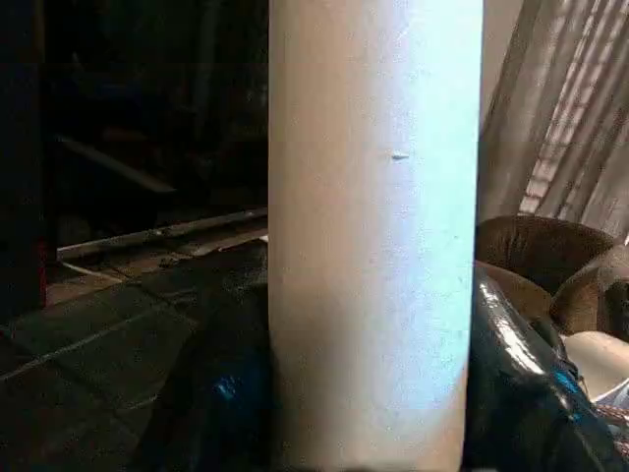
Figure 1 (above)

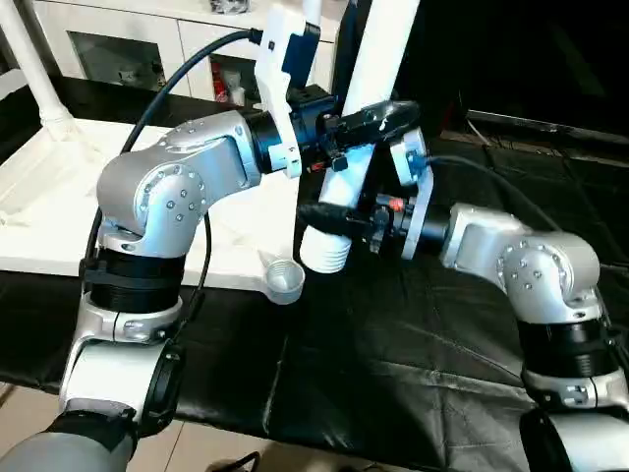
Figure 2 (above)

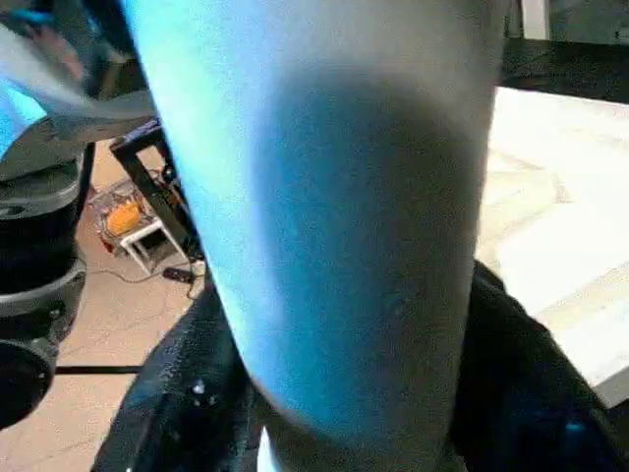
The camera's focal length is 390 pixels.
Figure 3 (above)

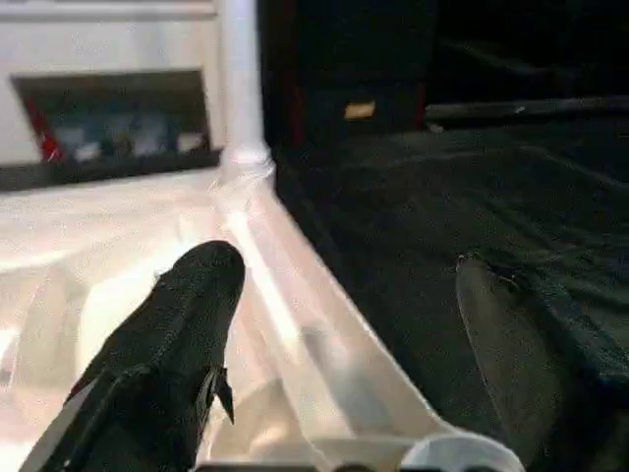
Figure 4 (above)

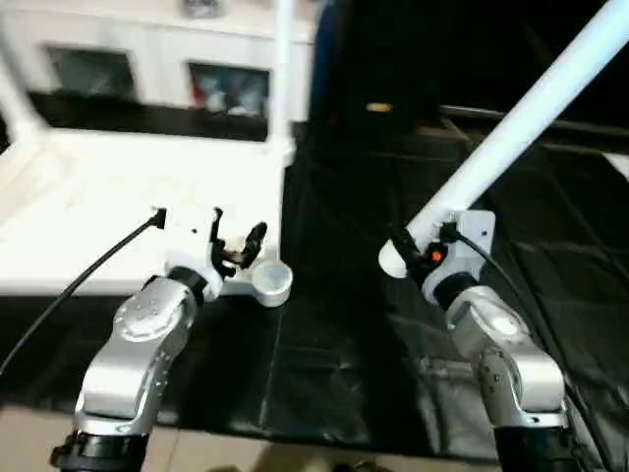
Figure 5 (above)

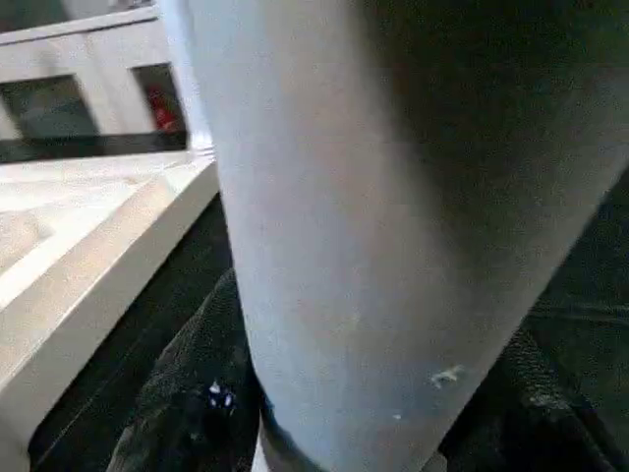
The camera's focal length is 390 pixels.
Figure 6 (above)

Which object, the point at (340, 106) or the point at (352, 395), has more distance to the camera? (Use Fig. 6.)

the point at (352, 395)

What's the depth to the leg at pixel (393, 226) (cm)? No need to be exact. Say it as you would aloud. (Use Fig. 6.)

five centimetres

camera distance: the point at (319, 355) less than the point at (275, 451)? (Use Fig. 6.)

yes

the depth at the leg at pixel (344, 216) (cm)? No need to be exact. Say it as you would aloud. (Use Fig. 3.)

five centimetres

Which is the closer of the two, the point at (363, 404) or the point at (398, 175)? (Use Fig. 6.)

the point at (398, 175)

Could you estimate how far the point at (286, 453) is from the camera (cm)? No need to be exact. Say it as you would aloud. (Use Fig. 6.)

eight centimetres

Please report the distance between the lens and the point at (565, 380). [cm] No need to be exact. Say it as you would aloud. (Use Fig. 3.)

six centimetres

